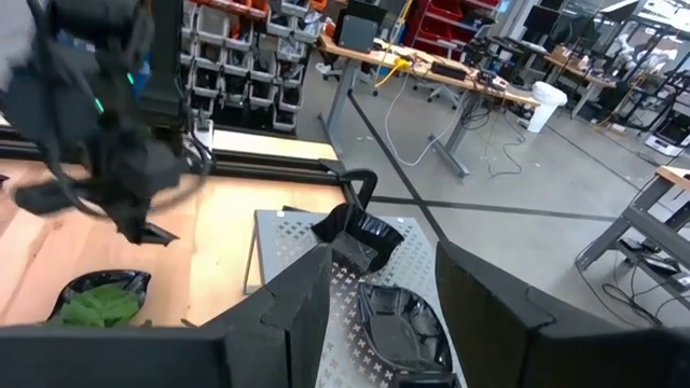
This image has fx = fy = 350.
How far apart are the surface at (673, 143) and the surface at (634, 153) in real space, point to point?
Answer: 0.63 m.
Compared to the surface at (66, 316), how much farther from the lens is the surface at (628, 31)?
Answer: 4.74 m.
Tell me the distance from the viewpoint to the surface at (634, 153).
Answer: 5.15 m.
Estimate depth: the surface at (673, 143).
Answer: 5.18 m.
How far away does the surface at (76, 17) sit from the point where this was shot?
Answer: 0.31 m.
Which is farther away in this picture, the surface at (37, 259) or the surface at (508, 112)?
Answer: The surface at (508, 112).
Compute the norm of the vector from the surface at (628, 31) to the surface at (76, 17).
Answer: 6.81 m.
